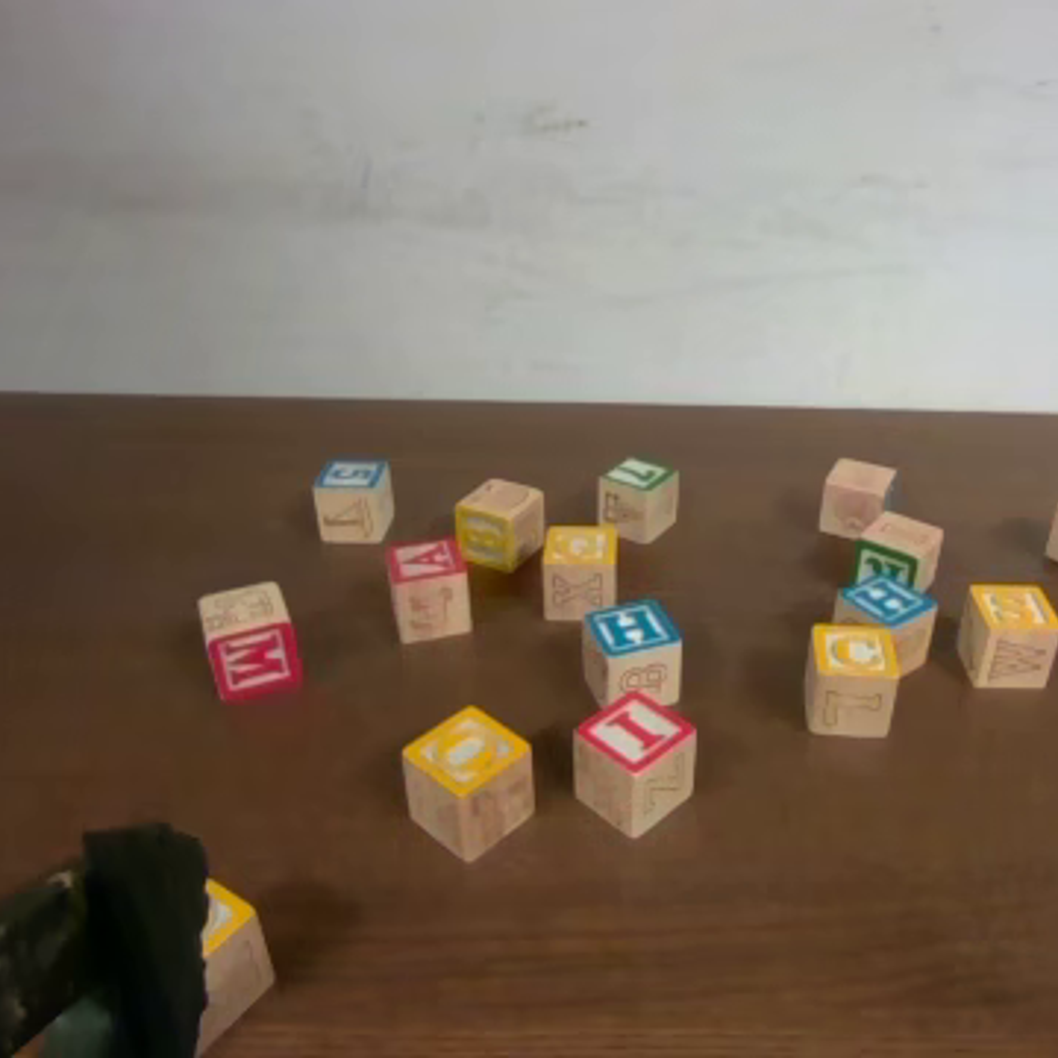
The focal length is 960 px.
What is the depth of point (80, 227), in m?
0.572
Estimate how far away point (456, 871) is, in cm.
30.3
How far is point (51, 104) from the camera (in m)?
0.536
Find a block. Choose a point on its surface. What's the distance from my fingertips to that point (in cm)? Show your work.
Where the fingertips would meet: pixel (663, 870), depth ≈ 9.5 cm
Block: pixel (468, 759), depth ≈ 30.2 cm
Ahead = object depth - fingertip depth = 30.2 - 9.5 = 20.7 cm
Right of the fingertips ≈ -6.4 cm
Down from the fingertips ≈ 3.8 cm
Total distance = √(ahead² + right² + down²) = √(20.7² + (-6.4)² + 3.8²) = 22.0 cm
